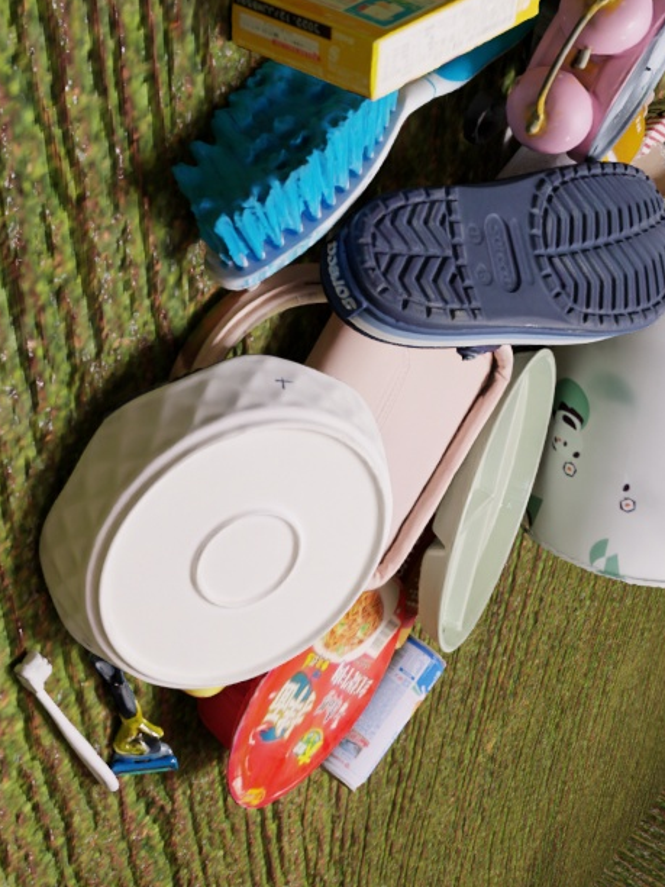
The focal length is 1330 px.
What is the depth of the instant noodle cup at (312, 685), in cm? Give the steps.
Endpoints: (220, 741), (415, 612)
Real size ≈ 16.5 cm
Size in pixels = √((415 − 220)² + (741 − 612)²) = 234 px
Distance = focal length × real size ÷ size in pixels = 1330 × 16.5 ÷ 234 = 93.8 cm
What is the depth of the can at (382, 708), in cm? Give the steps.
Endpoints: (429, 647), (339, 780)
Real size ≈ 13.7 cm
Size in pixels = √((429 − 339)² + (780 − 647)²) = 161 px
Distance = focal length × real size ÷ size in pixels = 1330 × 13.7 ÷ 161 = 113.2 cm
